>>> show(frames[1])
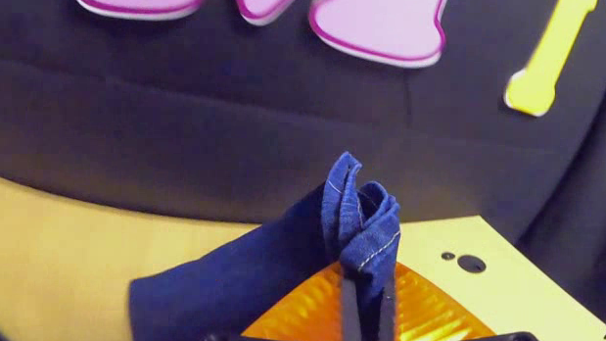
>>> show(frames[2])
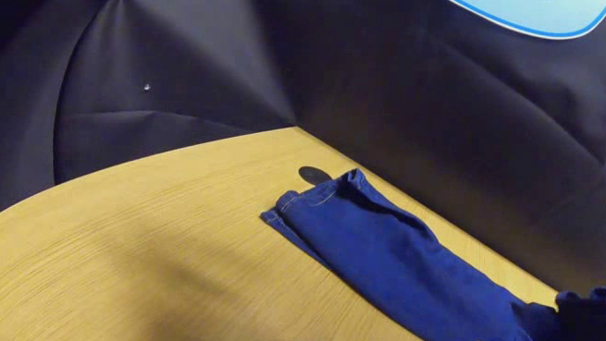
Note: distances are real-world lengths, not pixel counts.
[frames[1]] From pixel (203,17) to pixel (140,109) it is 137 millimeters.
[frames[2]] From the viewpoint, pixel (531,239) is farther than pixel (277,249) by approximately 90 millimeters.
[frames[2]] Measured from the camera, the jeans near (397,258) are 284 millimeters away.
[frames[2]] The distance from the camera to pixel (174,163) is 321 millimeters.
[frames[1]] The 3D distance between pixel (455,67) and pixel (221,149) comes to 297 millimeters.
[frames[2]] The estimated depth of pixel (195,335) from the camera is 154 millimeters.
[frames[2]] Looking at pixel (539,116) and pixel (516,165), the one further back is pixel (516,165).
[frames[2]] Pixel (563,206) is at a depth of 293 millimeters.
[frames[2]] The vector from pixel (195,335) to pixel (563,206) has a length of 464 millimeters.
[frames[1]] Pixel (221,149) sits 364 millimeters from the camera.
